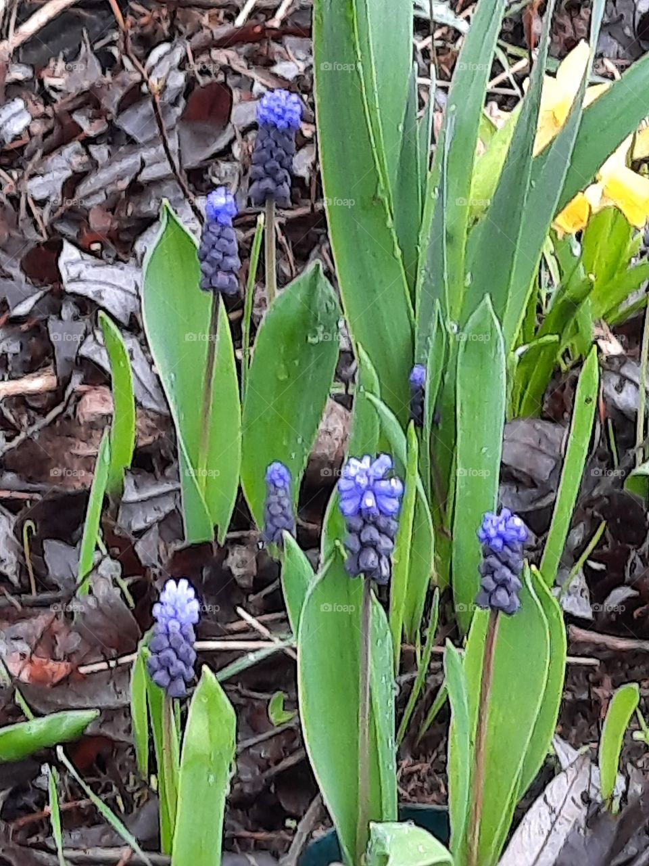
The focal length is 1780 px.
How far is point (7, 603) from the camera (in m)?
0.711
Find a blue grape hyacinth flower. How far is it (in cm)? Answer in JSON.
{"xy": [370, 516], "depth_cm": 49.9}
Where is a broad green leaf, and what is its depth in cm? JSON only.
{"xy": [188, 371], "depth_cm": 69.5}
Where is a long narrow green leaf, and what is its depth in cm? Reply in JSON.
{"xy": [476, 448], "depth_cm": 64.4}
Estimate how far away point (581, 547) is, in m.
0.735
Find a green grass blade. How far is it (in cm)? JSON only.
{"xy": [572, 466], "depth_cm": 62.8}
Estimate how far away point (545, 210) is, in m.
0.698
